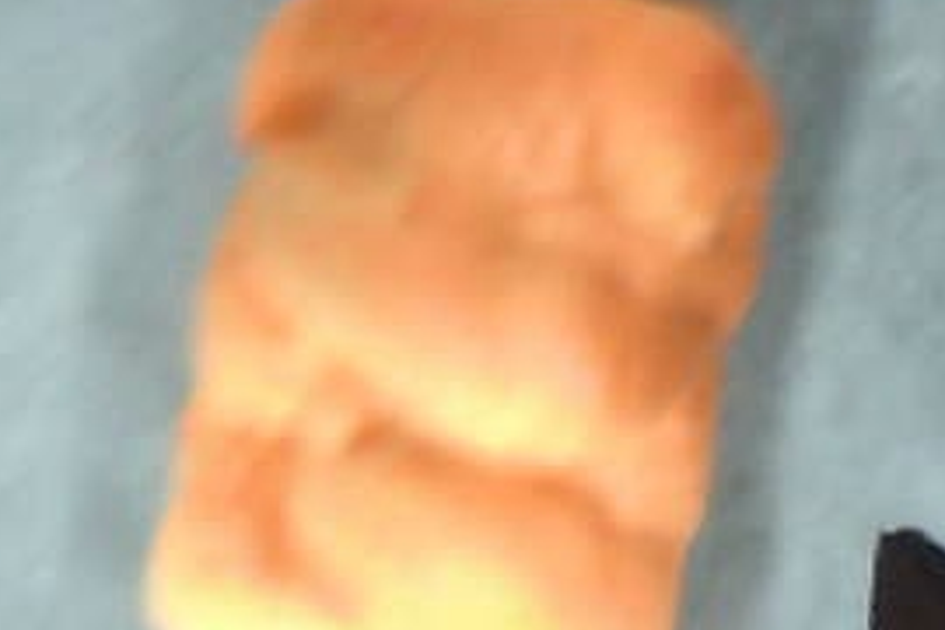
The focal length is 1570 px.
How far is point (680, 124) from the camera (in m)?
0.151
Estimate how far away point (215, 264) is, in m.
0.173
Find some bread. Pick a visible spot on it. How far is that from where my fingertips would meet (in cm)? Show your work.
Where the fingertips would meet: pixel (320, 587), depth ≈ 12.3 cm
Bread: pixel (439, 495), depth ≈ 15.6 cm
Forward = object depth - fingertip depth = 15.6 - 12.3 = 3.3 cm
Right of the fingertips ≈ 1.2 cm
Down from the fingertips ≈ -0.1 cm
Straight-line distance = √(forward² + right² + down²) = √(3.3² + 1.2² + (-0.1)²) = 3.5 cm
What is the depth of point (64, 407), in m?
0.212
